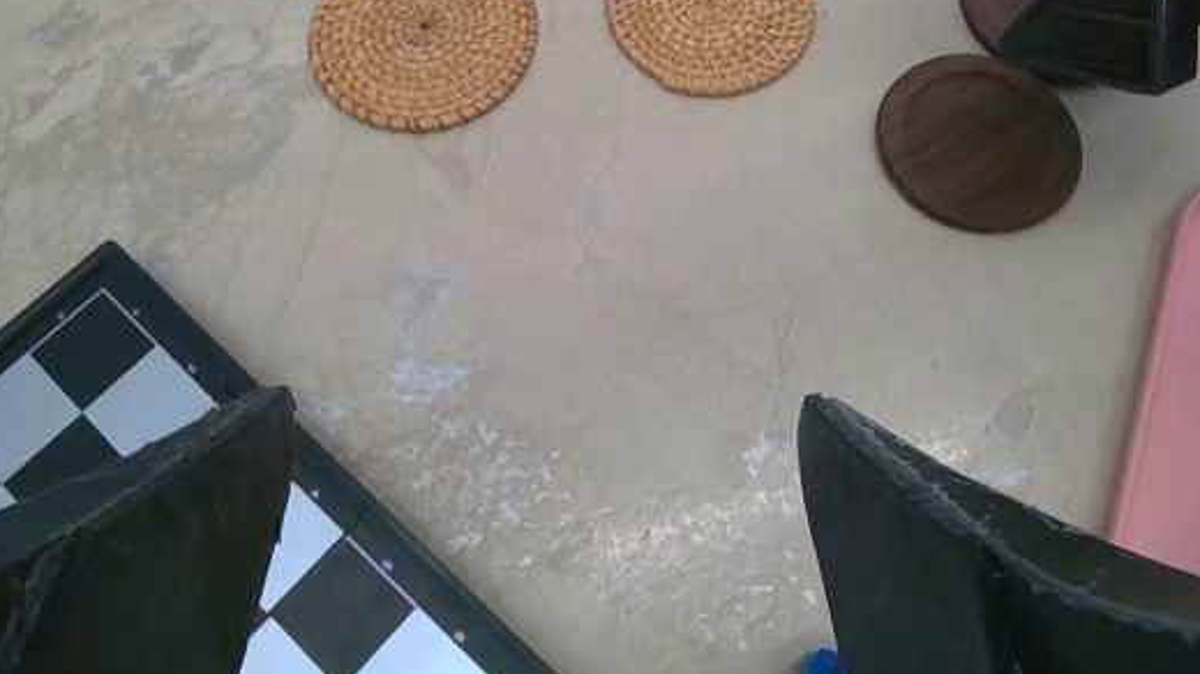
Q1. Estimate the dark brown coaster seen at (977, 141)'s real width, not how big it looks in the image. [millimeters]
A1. 89 mm wide.

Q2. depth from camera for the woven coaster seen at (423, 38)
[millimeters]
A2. I'd estimate 421 mm.

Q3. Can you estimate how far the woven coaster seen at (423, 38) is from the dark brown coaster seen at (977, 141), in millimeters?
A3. Roughly 256 mm.

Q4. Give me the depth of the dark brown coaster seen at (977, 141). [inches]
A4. 15.5 in or so.

